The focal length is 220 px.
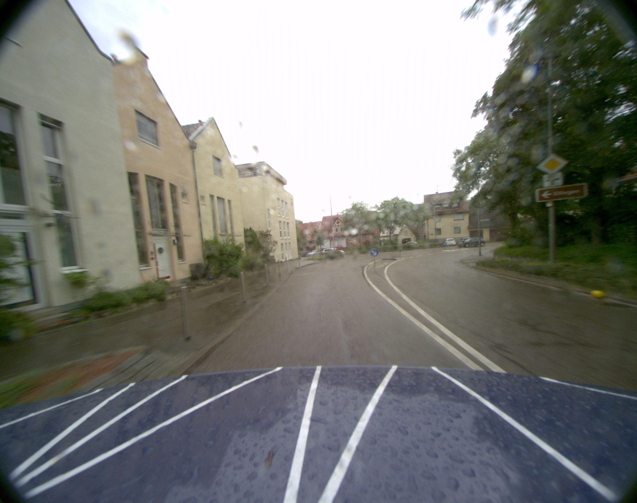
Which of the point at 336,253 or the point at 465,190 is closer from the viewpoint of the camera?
the point at 465,190

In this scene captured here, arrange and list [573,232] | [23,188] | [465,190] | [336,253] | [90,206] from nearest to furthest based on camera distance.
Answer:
[23,188] < [90,206] < [573,232] < [465,190] < [336,253]

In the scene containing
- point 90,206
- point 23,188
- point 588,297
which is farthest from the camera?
point 90,206

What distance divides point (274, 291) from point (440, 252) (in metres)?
29.4

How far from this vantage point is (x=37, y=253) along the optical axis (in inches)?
215

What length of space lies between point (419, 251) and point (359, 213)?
45.6 ft

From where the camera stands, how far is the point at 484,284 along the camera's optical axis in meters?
8.55

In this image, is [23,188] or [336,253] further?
[336,253]

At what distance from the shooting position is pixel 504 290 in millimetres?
7434

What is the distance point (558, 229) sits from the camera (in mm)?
12056

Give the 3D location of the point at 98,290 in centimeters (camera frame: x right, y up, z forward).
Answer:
(-618, -103, 625)

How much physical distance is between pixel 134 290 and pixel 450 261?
22669mm

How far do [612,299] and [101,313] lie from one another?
13.1 metres

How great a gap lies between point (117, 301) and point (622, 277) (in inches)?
535

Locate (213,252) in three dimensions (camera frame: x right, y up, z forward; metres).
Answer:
(-6.17, 0.07, 12.96)

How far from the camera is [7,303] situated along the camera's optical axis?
5.01 m

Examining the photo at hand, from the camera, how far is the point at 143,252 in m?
9.55

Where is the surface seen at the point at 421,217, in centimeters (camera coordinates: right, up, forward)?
(1887, 679, 4135)

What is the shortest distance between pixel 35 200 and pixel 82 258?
1.69 metres

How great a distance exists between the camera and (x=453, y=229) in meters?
49.2

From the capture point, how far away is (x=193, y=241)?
488 inches

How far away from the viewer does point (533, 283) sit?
8086mm
